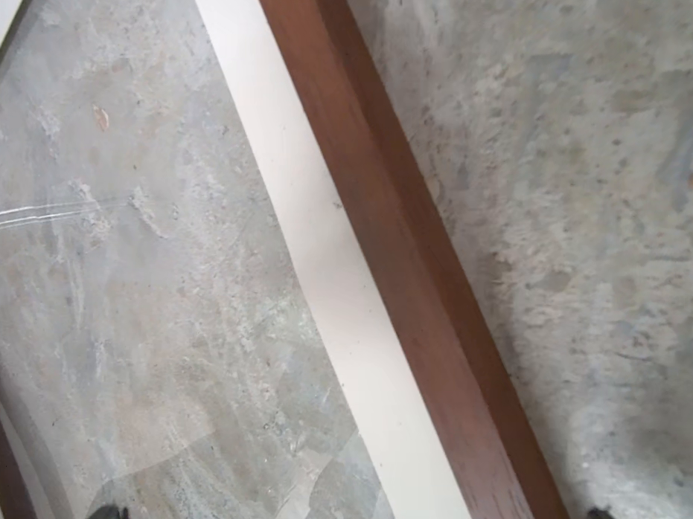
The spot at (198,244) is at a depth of 0.179 metres.
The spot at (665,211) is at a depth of 0.095 metres.
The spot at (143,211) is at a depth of 0.195 metres.
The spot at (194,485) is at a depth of 0.203 metres.
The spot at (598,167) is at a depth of 0.101 metres.
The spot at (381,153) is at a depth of 0.119 metres.
